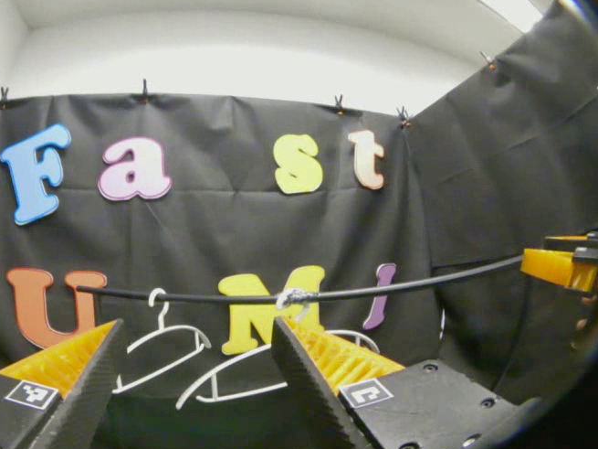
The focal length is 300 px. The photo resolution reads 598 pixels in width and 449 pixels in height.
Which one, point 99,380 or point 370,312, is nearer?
point 99,380

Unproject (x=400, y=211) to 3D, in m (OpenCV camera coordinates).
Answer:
(0.405, -0.047, 1.108)

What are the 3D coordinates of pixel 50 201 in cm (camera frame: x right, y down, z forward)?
(-62.9, -5.5, 55.0)

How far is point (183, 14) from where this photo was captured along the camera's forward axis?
1.52m

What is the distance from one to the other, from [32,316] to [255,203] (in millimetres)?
723

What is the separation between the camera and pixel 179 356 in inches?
26.49

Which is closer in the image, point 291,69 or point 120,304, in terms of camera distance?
point 120,304

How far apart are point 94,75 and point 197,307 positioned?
1623mm

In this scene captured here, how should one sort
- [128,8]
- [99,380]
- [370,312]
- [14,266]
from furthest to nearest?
[128,8]
[370,312]
[14,266]
[99,380]

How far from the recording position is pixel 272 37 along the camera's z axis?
1711mm

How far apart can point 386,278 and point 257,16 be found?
2.23m

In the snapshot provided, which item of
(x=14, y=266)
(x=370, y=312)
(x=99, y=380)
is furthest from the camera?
(x=370, y=312)

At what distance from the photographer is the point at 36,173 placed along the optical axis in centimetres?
53.6

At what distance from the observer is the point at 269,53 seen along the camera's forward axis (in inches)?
65.00

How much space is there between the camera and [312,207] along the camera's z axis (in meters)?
0.93

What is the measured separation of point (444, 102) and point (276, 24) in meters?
1.59

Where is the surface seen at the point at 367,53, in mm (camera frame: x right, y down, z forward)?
(681, -1491, 1964)

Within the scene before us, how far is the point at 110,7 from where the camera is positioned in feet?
3.98

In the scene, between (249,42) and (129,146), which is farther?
(249,42)

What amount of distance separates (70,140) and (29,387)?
85.0cm

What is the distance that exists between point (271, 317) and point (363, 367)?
745 millimetres

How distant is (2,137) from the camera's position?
1.585 ft

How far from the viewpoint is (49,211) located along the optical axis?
0.55m
